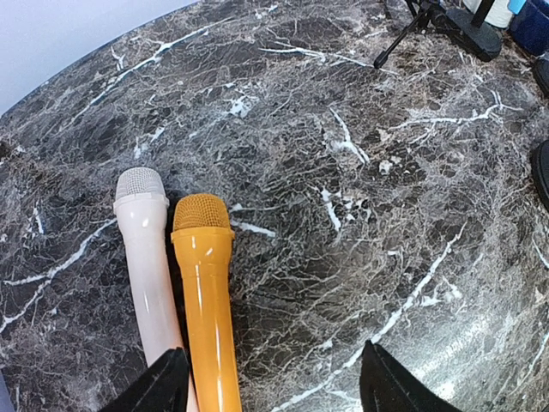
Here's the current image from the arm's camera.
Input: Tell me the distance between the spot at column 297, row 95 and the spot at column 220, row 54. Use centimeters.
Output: Approx. 11.7 cm.
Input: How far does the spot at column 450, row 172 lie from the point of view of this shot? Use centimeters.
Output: Approx. 25.7 cm.
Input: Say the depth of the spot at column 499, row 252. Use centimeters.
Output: Approx. 22.6 cm.
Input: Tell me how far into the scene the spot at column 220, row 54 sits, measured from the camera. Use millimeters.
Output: Approx. 327 mm.
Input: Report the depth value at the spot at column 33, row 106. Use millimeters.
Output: Approx. 335 mm.
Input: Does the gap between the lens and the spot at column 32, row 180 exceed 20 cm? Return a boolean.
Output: True
